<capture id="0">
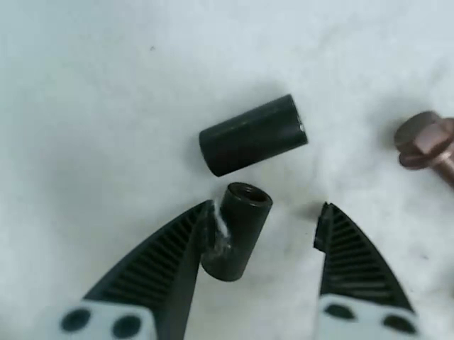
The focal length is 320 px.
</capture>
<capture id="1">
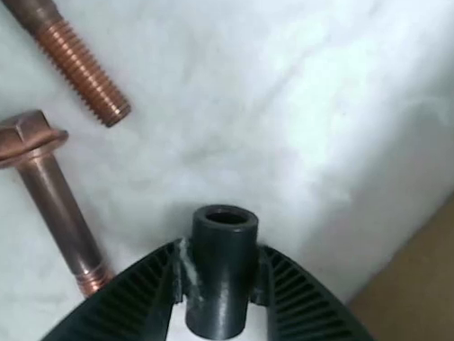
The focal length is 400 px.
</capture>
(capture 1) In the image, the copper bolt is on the left.
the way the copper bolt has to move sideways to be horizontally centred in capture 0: left.
